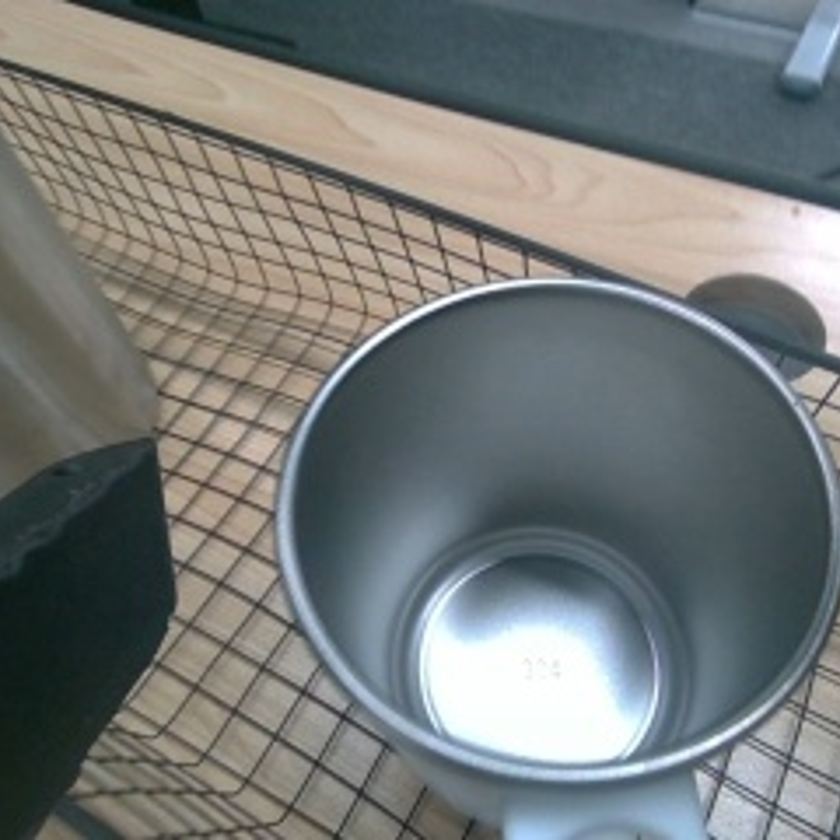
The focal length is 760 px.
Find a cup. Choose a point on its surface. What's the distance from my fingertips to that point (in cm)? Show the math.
Where the fingertips would meet: at (535, 463), depth ≈ 11.2 cm
Cup: at (561, 519), depth ≈ 17.5 cm
Ahead = object depth − fingertip depth = 17.5 − 11.2 = 6.3 cm
Right of the fingertips ≈ 1.1 cm
Down from the fingertips ≈ 1.7 cm
Total distance = √(ahead² + right² + down²) = √(6.3² + 1.1² + 1.7²) = 6.6 cm
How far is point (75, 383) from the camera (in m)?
0.21
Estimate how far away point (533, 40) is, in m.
1.47
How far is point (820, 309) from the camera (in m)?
0.27
